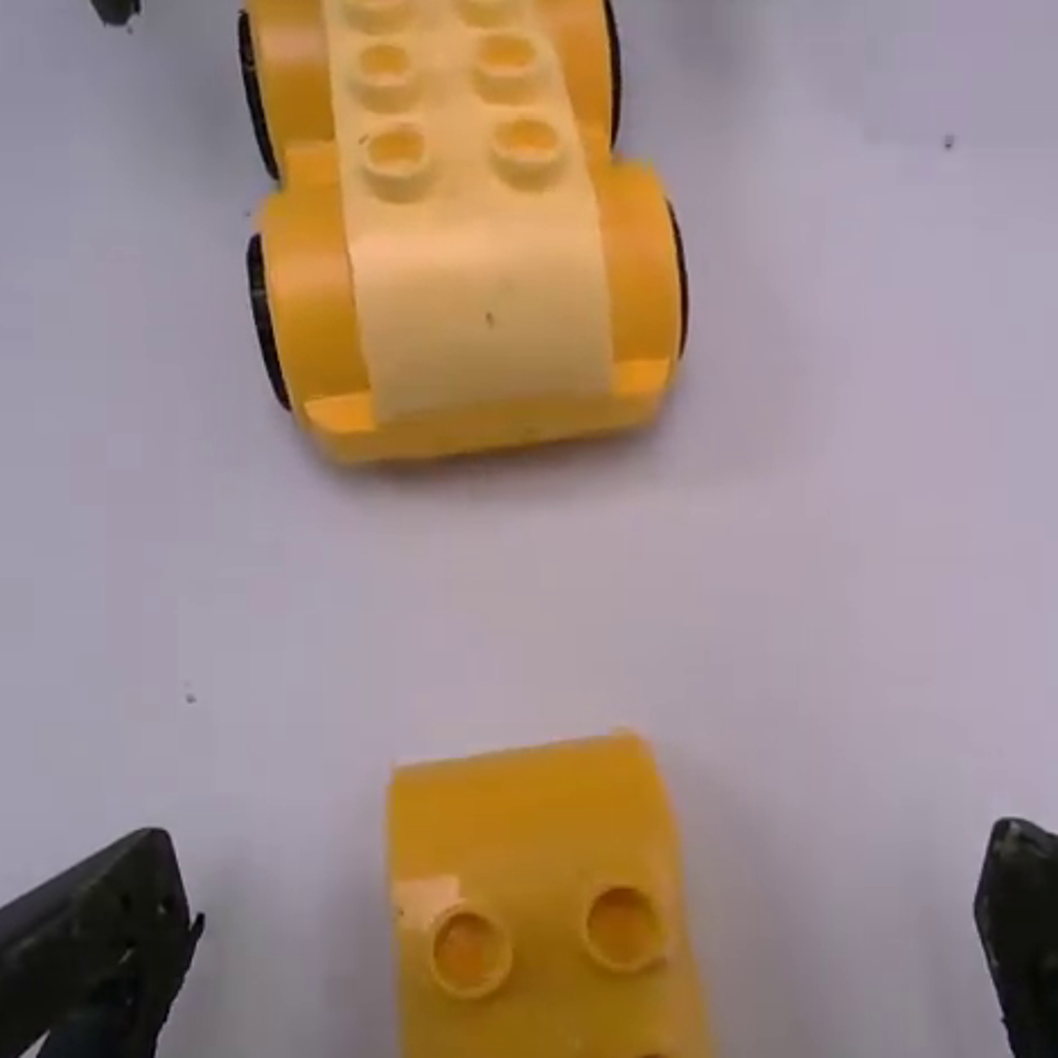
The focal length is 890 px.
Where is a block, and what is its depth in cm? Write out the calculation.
Location: (540, 880)
Endpoints: (394, 927), (682, 906)
Span in the image = √((682 - 394)² + (927 - 906)²) = 289 px
Real span ≈ 3.0 cm
Depth = focal length × real span / span in the image = 890 × 3.0 / 289 = 9.2 cm
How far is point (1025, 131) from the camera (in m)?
0.180
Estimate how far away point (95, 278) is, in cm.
15.0
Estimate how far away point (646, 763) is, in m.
0.106
